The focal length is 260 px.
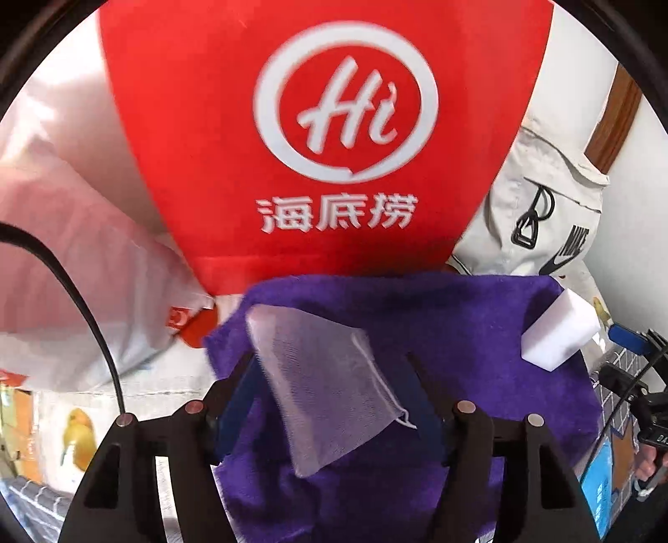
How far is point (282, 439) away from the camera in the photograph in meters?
0.14

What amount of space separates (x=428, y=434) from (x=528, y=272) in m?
0.24

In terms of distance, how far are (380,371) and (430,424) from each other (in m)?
0.11

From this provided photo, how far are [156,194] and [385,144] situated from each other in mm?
128

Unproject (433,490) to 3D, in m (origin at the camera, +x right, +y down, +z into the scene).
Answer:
(0.076, 0.147, 0.134)

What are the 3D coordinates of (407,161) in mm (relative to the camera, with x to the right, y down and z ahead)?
(42, -70, 122)

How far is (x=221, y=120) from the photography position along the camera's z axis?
88 millimetres

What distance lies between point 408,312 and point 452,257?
102 mm

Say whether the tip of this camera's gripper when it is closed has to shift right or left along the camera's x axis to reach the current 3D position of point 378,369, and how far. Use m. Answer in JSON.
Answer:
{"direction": "right", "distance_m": 0.037}

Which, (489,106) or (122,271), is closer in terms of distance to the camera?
(489,106)

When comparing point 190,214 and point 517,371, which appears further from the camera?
point 517,371

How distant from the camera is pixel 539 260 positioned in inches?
8.13

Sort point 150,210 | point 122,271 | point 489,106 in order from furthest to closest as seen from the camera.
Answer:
point 150,210, point 122,271, point 489,106

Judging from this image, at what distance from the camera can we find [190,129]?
3.44 inches

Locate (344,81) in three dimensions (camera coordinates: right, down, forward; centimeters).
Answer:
(0.6, -8.8, 8.1)

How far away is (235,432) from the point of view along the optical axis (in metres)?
0.08

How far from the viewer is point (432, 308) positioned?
211 millimetres

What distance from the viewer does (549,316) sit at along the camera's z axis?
171 millimetres

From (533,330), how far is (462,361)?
3.52 inches

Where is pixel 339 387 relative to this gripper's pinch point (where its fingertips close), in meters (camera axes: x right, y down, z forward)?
(0.007, 0.029, 0.030)

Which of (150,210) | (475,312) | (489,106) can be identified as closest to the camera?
(489,106)

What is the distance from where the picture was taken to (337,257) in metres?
0.18

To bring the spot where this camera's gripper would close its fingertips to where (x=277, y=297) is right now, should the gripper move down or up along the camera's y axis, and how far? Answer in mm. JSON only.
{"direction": "up", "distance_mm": 30}

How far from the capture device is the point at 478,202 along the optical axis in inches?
6.15

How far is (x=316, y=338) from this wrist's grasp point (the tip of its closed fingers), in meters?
0.04

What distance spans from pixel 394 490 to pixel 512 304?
0.694 ft

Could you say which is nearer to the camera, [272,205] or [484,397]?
[272,205]
